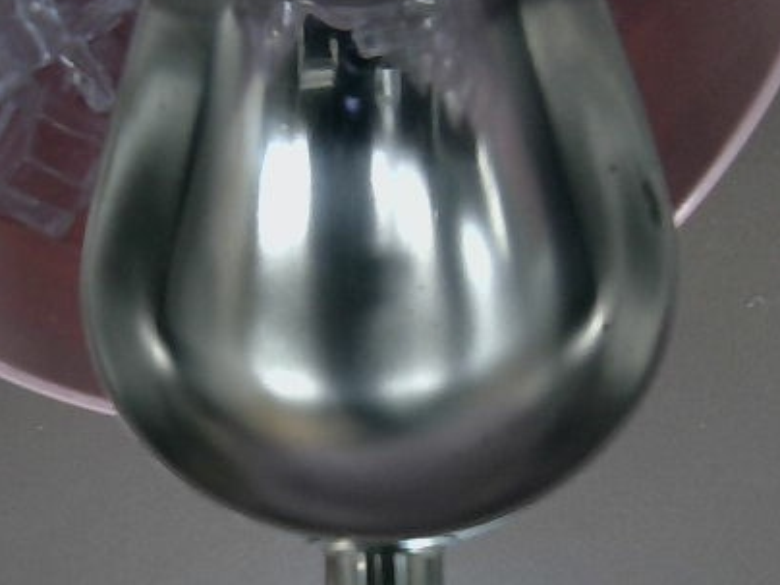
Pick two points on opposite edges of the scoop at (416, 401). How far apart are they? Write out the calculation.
Physical size ~ 7.3 cm
Edges: (114, 401), (634, 401)
Size in pixels = 634 - 114 = 520 px
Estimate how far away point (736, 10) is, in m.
0.170
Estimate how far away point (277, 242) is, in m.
0.114
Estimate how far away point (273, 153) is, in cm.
11.5
